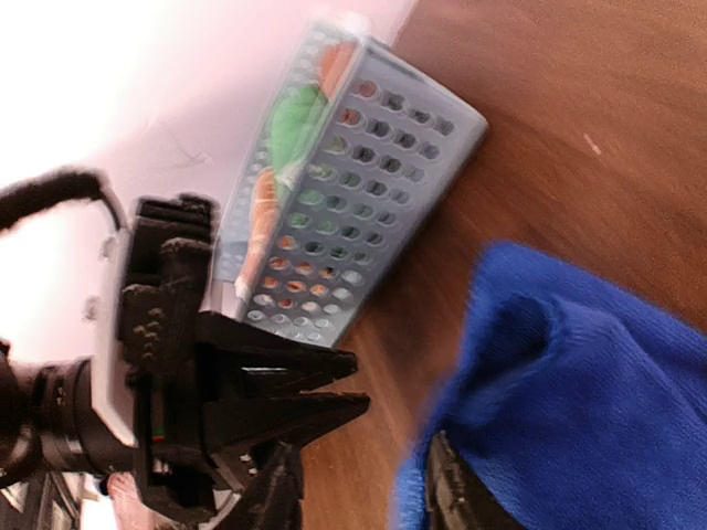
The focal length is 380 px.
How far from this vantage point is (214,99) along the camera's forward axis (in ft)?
1.22

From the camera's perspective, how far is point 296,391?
0.19 meters

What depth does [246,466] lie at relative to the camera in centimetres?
13.9

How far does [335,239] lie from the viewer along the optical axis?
0.669 ft

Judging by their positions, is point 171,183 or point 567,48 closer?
point 567,48

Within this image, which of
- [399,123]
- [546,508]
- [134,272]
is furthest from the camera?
[399,123]

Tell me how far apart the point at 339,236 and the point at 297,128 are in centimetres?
13.2

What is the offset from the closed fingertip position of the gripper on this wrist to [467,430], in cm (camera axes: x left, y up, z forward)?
(-4.4, -1.6, 5.0)

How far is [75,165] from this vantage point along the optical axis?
1.197 ft

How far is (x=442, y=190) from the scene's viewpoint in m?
0.20

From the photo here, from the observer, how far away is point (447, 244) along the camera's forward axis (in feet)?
0.64

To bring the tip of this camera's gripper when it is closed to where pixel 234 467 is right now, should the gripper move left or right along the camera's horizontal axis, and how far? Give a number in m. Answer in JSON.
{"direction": "left", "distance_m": 0.053}

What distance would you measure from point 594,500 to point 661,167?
113 millimetres

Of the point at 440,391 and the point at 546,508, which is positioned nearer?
the point at 546,508

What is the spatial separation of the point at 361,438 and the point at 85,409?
0.534 ft

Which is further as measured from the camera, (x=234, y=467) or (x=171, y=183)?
(x=171, y=183)

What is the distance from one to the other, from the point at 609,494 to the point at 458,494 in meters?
0.06

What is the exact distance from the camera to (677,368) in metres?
0.08

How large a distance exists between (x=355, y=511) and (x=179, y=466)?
0.443ft

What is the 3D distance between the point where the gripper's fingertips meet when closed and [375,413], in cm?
13.0

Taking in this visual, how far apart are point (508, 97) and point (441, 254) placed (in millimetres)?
92

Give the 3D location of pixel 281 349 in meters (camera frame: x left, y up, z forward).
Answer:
(0.037, -0.041, 0.172)

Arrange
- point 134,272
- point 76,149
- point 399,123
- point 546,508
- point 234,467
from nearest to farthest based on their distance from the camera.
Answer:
1. point 134,272
2. point 546,508
3. point 234,467
4. point 399,123
5. point 76,149

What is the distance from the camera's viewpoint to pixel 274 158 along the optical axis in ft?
1.00

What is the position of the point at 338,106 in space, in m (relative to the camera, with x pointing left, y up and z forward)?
(0.009, 0.067, 0.152)

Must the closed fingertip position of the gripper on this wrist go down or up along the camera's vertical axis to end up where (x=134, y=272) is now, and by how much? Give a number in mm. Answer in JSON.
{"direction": "up", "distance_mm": 52}

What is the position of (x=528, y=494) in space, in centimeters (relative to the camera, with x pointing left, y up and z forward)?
(-6.2, -8.5, 11.0)
